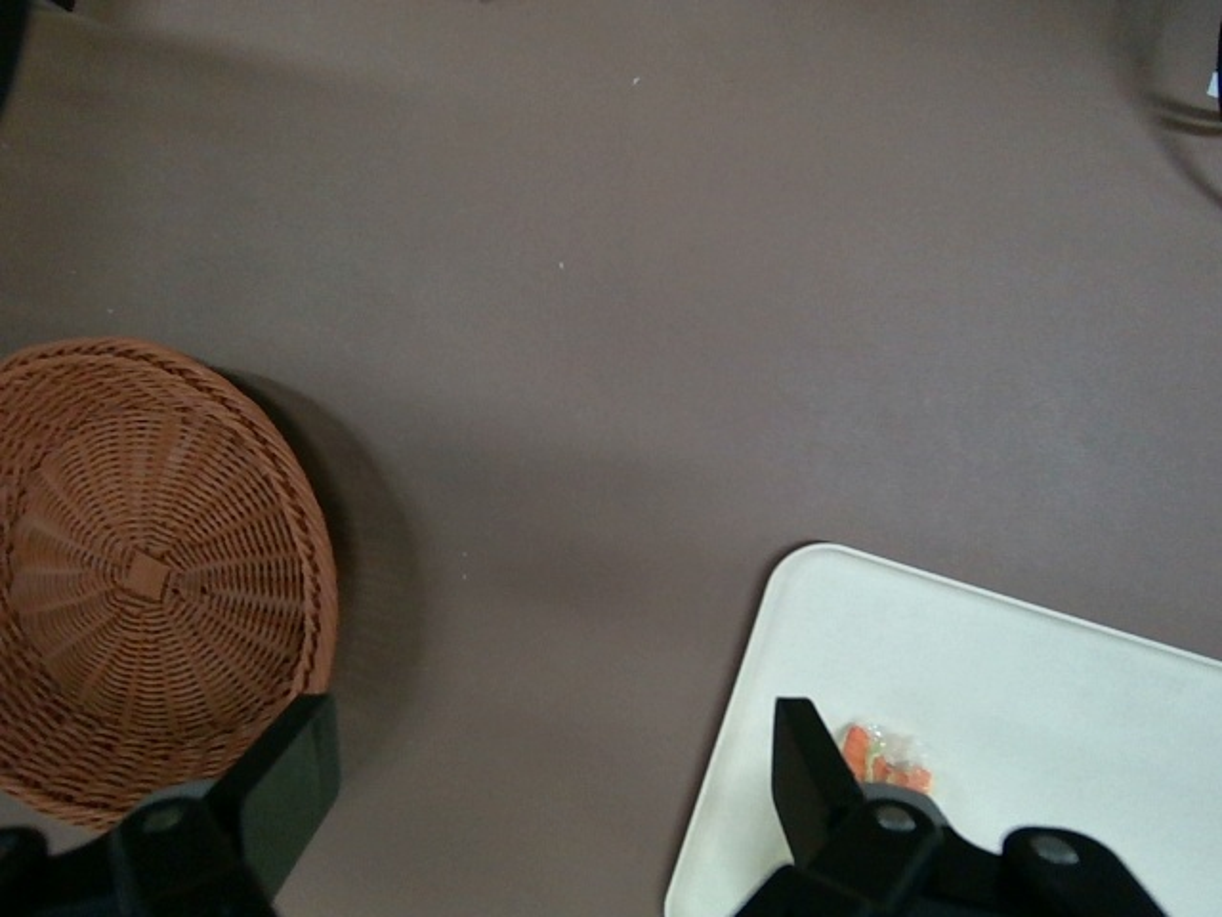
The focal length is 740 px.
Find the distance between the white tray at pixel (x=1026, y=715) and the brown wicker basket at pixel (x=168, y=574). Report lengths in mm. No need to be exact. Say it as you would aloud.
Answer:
five hundred eighteen millimetres
